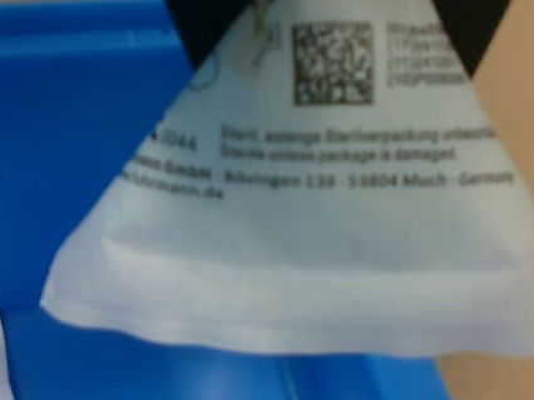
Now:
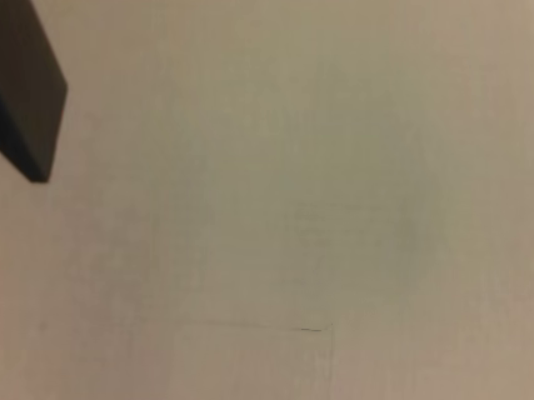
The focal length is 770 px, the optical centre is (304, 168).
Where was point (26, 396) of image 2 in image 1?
out of view
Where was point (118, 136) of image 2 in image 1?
out of view
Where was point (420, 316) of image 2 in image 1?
out of view
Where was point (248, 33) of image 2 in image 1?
out of view
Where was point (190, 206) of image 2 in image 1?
out of view
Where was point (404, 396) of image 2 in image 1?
out of view
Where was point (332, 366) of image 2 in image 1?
out of view
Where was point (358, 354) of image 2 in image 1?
out of view
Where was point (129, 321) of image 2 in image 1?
out of view
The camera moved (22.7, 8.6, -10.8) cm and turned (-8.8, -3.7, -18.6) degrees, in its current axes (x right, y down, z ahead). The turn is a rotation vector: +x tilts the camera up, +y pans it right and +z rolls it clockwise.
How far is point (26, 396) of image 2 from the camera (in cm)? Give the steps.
Match in image 1: out of view, so can't triangulate
Estimated depth ≈ 30.8 cm
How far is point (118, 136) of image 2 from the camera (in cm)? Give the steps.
Match in image 1: out of view, so can't triangulate
Estimated depth ≈ 36.2 cm
